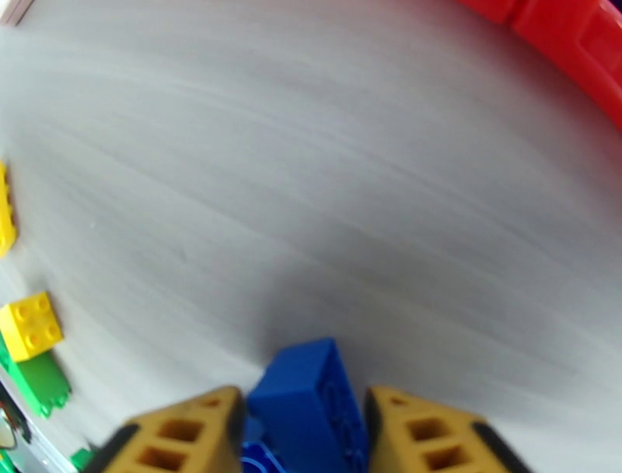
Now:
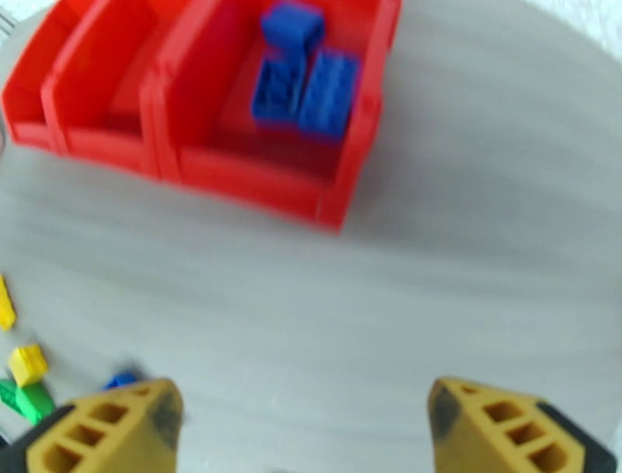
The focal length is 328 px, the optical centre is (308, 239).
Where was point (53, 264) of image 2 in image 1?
[91, 149]
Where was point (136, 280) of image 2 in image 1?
[326, 231]
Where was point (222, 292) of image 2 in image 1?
[531, 307]
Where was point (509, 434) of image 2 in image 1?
on the gripper
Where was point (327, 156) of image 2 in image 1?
out of view
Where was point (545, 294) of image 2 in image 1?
out of view
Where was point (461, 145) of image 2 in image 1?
out of view
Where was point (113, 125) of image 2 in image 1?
out of view
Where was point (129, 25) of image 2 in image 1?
out of view
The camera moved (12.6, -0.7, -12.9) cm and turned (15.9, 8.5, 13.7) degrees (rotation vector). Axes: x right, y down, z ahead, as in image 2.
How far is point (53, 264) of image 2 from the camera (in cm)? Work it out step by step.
Match in image 1: (91, 149)
Lens distortion: too large to triangulate
Depth by eye: about 23.2 cm
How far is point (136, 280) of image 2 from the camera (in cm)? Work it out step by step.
Match in image 1: (326, 231)
Lens distortion: too large to triangulate
Depth by eye: about 22.4 cm
